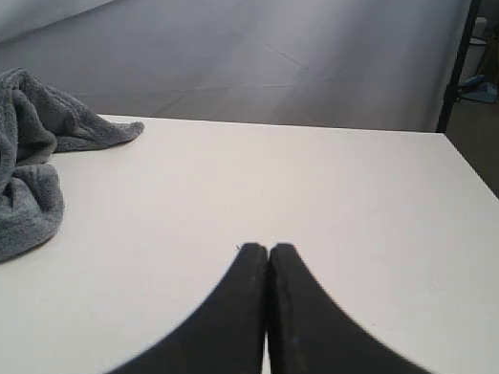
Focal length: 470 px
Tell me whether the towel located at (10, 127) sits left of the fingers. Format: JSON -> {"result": true}
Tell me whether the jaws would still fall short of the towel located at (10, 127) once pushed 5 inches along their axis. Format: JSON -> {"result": true}
